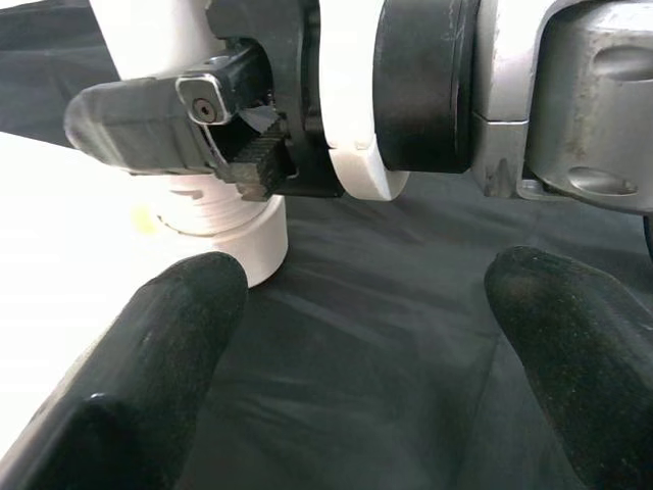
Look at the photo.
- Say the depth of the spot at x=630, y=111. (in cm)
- Around 6.6 cm.
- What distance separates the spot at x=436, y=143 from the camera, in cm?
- Around 8.5 cm.
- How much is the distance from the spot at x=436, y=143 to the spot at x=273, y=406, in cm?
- Looks like 9.7 cm.
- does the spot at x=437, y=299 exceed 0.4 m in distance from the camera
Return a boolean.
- false
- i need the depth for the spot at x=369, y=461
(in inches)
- 4.8 in or so.
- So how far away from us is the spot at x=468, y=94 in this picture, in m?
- Depth: 0.080 m.
